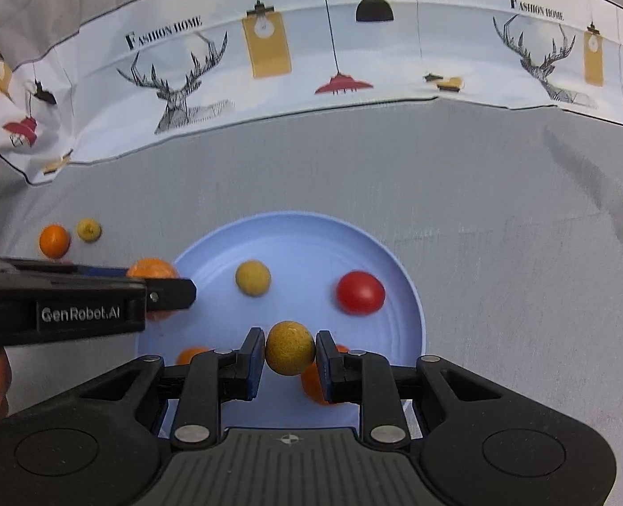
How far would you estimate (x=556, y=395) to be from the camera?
0.176 m

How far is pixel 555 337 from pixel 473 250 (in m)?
0.102

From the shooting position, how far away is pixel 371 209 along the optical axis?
293 millimetres

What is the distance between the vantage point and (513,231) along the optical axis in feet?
0.859

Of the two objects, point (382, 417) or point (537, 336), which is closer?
point (382, 417)

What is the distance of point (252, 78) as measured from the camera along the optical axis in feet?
1.505

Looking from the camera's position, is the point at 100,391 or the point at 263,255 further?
the point at 263,255

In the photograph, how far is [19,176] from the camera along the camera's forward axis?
1.202ft

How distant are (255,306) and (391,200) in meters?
0.153

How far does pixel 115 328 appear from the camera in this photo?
0.367 feet

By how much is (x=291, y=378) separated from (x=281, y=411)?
0.076 ft

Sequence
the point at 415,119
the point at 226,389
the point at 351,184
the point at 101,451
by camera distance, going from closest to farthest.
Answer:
the point at 101,451
the point at 226,389
the point at 351,184
the point at 415,119

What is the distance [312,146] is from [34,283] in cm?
31.2

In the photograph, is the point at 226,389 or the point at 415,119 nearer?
the point at 226,389

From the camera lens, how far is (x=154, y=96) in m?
0.467

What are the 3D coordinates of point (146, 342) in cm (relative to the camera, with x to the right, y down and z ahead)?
(-13.0, 7.1, 23.4)

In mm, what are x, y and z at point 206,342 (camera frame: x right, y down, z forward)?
(-77, 66, 233)

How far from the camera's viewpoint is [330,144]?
0.350 m

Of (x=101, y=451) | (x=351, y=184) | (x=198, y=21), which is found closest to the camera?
(x=101, y=451)

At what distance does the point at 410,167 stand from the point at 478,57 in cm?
31.7

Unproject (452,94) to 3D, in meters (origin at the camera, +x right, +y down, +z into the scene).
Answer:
(0.189, -0.210, 0.377)

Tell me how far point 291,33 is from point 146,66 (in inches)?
9.52

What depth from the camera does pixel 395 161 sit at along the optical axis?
12.77 inches
